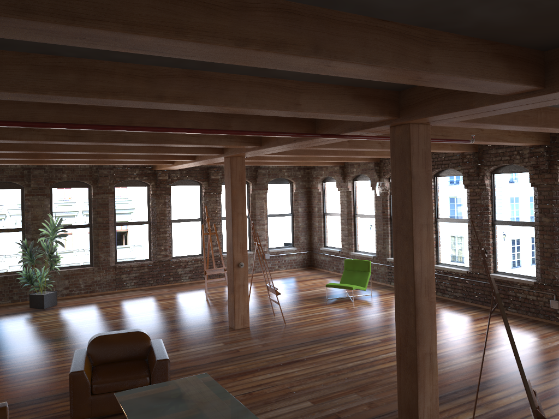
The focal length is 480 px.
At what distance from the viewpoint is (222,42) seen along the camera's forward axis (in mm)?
2223

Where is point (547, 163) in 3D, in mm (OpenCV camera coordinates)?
(4639, -411, 8361)

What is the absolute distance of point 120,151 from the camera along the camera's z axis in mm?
7687

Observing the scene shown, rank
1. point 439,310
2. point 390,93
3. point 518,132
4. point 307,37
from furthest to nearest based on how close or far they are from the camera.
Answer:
1. point 439,310
2. point 518,132
3. point 390,93
4. point 307,37

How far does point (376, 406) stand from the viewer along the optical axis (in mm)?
5415

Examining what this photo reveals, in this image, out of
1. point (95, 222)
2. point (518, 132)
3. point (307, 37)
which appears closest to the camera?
point (307, 37)

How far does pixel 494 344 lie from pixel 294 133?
16.1 ft

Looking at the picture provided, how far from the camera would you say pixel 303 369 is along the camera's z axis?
6617 millimetres

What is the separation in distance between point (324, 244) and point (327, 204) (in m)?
1.21

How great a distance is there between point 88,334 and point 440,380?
19.6 feet

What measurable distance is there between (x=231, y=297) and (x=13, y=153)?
4486mm

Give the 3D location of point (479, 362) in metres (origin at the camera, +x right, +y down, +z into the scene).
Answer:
(2.77, 2.43, 6.68)

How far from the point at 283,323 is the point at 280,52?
23.9ft

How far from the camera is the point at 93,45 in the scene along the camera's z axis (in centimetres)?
217

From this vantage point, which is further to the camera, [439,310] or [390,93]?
[439,310]

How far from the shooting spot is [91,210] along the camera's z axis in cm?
1214

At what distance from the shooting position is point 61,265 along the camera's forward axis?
38.7 feet

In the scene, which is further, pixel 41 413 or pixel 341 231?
pixel 341 231

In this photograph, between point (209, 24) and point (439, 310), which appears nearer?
point (209, 24)

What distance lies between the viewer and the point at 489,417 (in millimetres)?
5103

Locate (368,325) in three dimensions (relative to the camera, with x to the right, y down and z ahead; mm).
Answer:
(1588, 2472, 8606)

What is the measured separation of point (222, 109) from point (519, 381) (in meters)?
5.03

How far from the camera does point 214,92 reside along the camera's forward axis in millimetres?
3772
